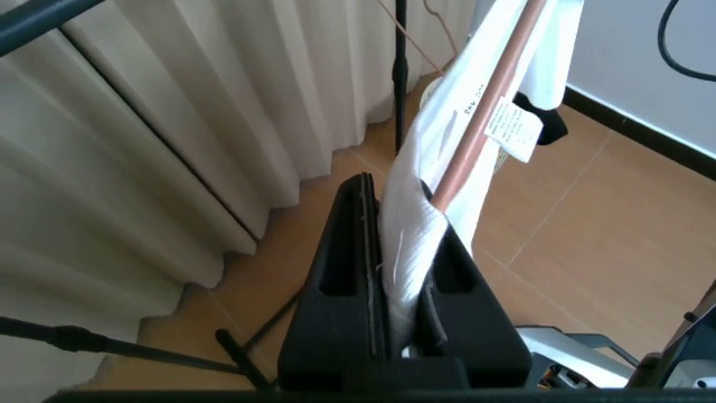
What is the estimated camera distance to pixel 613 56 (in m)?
1.467

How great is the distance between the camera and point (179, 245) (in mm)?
1136

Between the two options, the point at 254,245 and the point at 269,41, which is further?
the point at 254,245

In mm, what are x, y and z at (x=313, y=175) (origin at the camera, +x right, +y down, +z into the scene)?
(-167, -113, 1543)

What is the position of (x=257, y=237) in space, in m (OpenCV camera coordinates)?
(-0.375, 0.142, 1.429)

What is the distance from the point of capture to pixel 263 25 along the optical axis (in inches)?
34.66

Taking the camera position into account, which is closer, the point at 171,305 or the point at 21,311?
the point at 21,311

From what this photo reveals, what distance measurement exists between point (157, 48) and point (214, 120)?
24.8 cm

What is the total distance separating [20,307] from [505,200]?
1.567m

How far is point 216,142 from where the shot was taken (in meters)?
1.022

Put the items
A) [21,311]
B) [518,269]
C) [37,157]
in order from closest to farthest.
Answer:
[37,157] < [21,311] < [518,269]

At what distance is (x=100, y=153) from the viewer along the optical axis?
793 millimetres

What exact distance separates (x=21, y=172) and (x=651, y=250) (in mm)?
1819

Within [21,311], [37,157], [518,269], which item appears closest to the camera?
[37,157]

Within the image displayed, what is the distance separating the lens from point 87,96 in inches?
27.34

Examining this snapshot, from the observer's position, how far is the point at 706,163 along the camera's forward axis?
4.444ft

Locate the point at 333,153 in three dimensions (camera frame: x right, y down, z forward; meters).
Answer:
(-0.087, -0.215, 1.634)

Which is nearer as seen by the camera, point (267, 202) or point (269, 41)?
point (269, 41)

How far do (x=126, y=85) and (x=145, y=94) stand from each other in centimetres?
4.9

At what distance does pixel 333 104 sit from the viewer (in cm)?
135.2

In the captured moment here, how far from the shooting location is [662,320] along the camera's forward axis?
1.172 meters

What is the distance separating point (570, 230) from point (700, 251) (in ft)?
1.371

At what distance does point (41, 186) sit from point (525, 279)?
141.2 cm
